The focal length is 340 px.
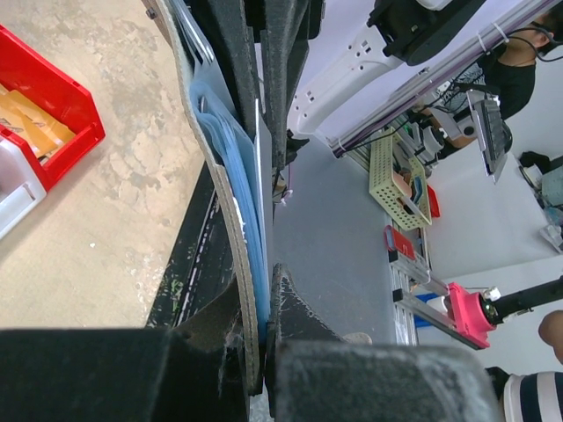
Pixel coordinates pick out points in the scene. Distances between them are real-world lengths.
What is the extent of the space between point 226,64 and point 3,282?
1.230ft

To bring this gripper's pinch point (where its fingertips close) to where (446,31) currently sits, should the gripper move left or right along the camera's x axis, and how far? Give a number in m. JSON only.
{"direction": "right", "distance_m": 0.202}

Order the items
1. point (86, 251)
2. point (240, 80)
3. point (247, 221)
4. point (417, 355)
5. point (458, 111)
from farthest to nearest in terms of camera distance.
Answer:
point (458, 111) → point (86, 251) → point (240, 80) → point (247, 221) → point (417, 355)

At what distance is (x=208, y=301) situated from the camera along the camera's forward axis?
1.624ft

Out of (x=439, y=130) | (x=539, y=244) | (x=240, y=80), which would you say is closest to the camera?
(x=240, y=80)

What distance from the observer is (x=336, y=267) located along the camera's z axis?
2.405ft

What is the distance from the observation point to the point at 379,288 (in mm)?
813

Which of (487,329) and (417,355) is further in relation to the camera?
(487,329)

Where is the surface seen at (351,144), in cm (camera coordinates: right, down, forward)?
(18.1, -19.2, 94.6)

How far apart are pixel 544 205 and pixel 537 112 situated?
69.6 cm

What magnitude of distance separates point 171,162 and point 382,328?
0.556m

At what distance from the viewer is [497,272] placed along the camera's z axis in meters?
2.498

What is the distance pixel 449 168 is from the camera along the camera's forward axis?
3.375m

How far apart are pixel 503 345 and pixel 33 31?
2605 millimetres

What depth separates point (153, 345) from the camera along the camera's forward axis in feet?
0.105

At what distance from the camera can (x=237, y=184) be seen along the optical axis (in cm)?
8.5

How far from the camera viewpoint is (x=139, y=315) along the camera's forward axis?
0.425 meters

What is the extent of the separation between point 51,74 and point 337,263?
23.04 inches

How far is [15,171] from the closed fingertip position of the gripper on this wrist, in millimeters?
345

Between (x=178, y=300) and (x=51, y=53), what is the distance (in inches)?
16.03

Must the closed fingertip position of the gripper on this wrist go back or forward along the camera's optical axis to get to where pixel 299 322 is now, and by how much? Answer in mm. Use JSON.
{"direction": "back", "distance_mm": 64}

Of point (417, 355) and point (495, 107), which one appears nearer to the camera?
point (417, 355)

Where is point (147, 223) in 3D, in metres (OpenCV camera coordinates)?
(-0.197, 0.014, 0.486)

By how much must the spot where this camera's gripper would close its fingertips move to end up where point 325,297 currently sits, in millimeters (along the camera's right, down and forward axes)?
(84, 138, 518)

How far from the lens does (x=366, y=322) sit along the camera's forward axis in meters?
0.722

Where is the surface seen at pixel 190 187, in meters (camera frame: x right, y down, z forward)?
(-0.158, -0.044, 0.568)

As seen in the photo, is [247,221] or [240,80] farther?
[240,80]
